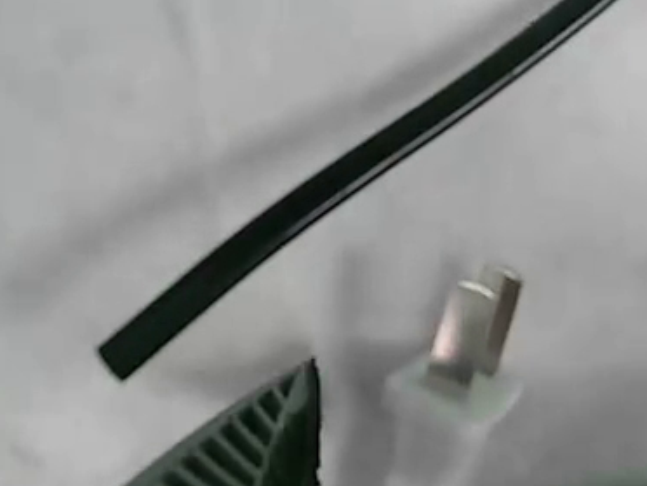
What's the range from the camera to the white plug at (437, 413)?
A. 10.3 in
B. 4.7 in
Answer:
B
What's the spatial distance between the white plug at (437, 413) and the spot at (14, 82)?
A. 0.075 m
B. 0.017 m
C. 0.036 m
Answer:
A
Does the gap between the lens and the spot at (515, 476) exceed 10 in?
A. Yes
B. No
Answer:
B
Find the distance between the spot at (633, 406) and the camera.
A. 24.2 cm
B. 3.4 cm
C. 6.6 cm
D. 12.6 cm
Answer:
D
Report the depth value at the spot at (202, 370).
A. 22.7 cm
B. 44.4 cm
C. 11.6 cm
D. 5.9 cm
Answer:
C
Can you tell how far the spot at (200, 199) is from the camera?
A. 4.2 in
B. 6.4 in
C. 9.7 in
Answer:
A
